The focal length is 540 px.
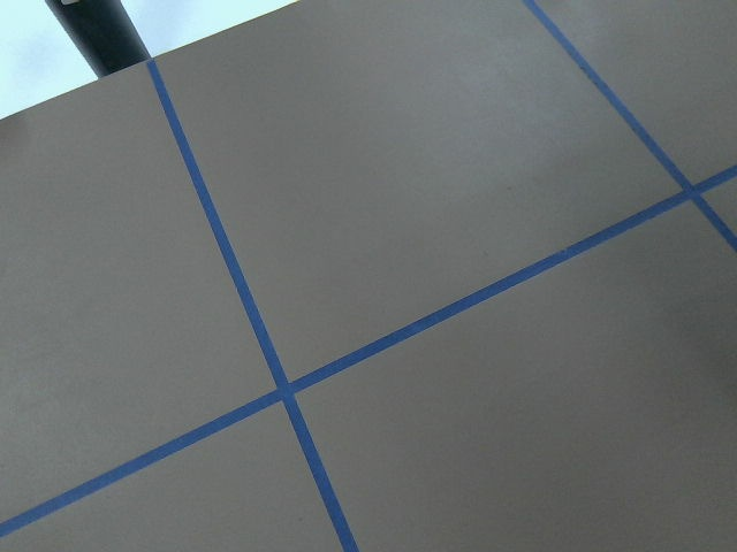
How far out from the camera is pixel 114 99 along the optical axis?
1.835 ft

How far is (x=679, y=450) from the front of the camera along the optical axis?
39.7cm

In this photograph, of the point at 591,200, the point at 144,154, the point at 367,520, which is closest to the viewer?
the point at 367,520

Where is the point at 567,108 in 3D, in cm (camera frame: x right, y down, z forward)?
(19.4, -16.7, 52.5)

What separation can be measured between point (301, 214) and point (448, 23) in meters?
0.274

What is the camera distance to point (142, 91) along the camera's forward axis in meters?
0.562

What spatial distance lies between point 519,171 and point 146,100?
38.6 centimetres

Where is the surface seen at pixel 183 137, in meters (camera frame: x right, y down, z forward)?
(-0.186, -0.142, 0.536)

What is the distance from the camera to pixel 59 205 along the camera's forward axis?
20.17 inches

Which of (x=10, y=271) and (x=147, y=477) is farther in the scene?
(x=10, y=271)

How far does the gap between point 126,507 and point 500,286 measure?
1.126 ft

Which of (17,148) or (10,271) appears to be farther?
(17,148)

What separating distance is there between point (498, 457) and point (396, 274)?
0.554ft

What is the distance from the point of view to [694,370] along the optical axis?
418mm

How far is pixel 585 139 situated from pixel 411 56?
0.197 meters

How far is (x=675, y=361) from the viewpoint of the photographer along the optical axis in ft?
1.384

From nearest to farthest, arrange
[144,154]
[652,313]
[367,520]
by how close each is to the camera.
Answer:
[367,520] < [652,313] < [144,154]

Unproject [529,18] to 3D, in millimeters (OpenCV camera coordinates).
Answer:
(171, -279, 573)

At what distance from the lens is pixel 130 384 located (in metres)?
0.440

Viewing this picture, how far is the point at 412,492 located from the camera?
0.397m

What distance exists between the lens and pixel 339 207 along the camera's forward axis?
49.6cm

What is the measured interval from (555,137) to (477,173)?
86mm

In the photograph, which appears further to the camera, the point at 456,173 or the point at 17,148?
the point at 17,148
